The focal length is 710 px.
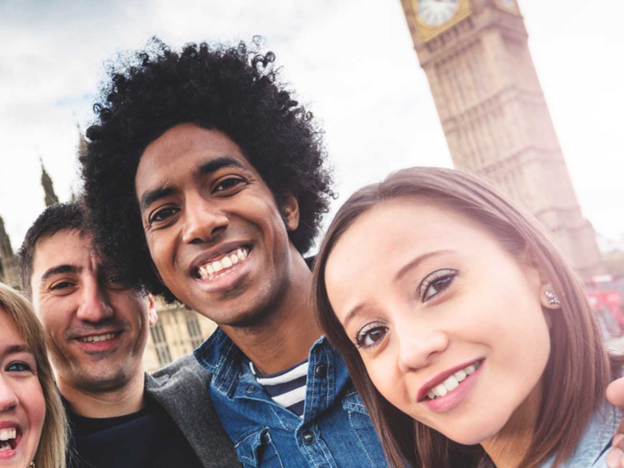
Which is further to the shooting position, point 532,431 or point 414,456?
point 414,456

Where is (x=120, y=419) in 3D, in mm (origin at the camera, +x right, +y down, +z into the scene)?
(-732, 717, 2649)

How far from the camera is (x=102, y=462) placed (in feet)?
7.89

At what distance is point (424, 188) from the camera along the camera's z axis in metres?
1.54

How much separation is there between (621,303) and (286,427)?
75.6ft

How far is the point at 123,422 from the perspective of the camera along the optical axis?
8.68 ft

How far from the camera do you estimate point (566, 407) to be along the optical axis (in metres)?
1.41

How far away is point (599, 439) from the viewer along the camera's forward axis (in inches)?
54.4

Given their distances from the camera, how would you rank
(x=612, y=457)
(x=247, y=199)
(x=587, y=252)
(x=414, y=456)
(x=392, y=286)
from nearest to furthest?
(x=612, y=457) → (x=392, y=286) → (x=414, y=456) → (x=247, y=199) → (x=587, y=252)

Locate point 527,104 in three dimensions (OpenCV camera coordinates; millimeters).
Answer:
(11765, -7256, 42926)

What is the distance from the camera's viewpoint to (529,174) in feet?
134

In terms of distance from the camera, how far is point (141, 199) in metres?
2.54

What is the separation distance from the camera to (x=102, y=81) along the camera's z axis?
126 inches

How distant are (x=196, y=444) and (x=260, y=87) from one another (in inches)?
61.1

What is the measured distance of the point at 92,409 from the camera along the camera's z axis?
2.70 metres

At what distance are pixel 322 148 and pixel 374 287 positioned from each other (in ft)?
6.57

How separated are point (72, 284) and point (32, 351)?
2.54 ft

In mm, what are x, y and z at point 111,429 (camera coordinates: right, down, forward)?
(-728, 717, 2509)

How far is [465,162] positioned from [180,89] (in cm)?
4161

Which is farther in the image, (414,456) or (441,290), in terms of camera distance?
(414,456)

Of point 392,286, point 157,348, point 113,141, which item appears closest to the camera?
point 392,286

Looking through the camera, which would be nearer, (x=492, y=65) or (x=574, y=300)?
(x=574, y=300)

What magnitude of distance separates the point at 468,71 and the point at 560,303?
141 feet
